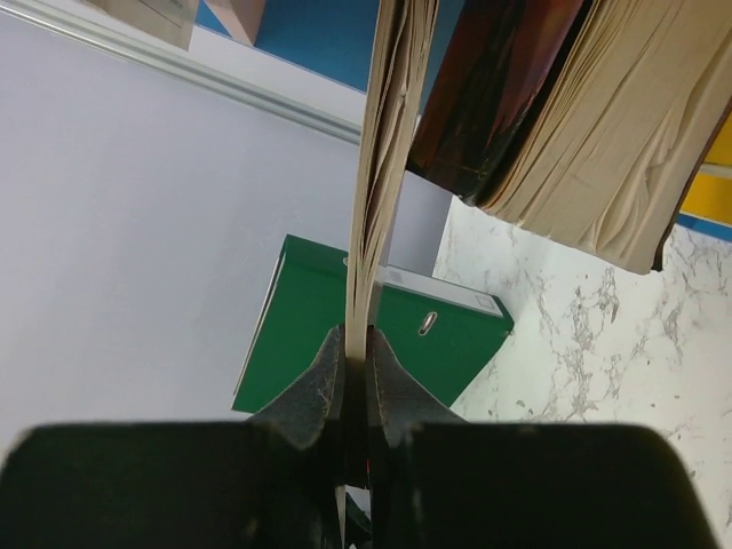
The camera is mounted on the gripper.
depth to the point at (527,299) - 58.6cm
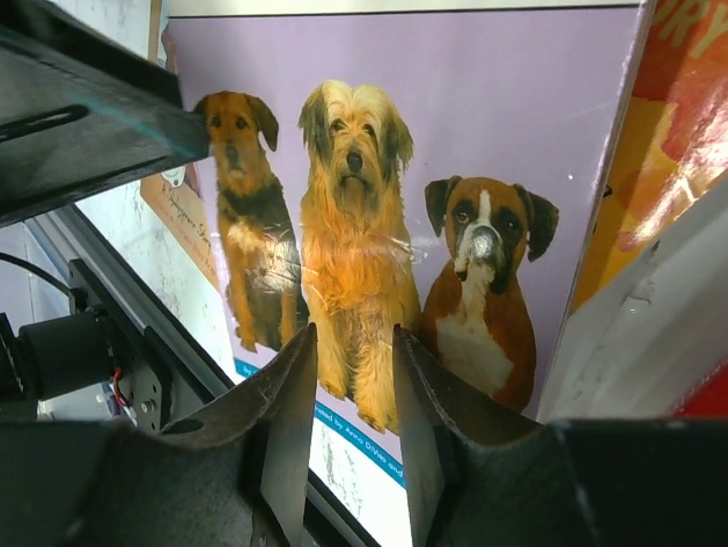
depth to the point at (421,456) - 8.8cm
